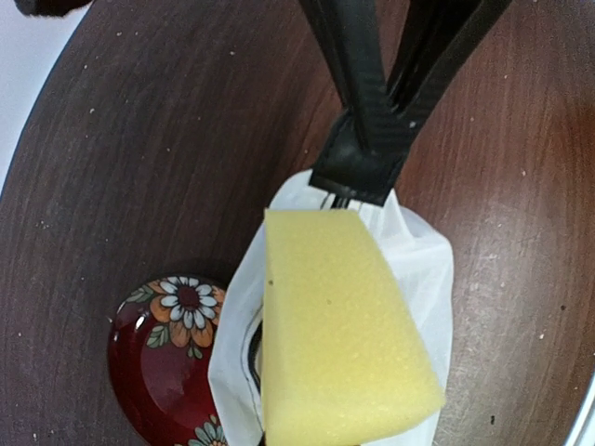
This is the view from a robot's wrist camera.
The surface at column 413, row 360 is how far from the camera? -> About 5.3 cm.
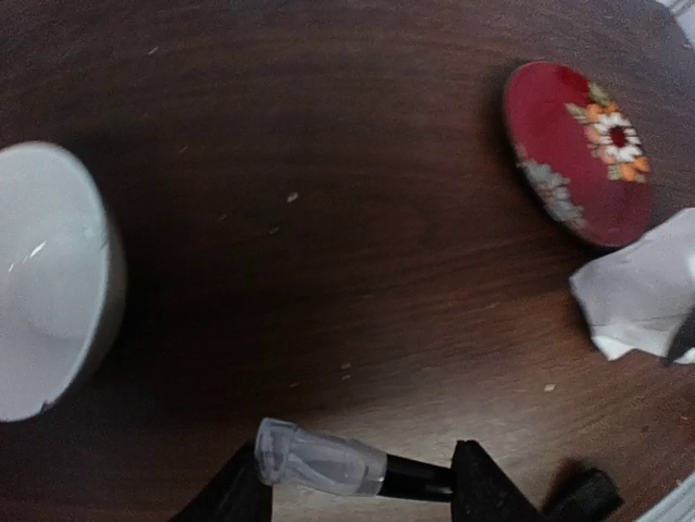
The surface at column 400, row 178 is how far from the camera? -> About 21.0 cm.
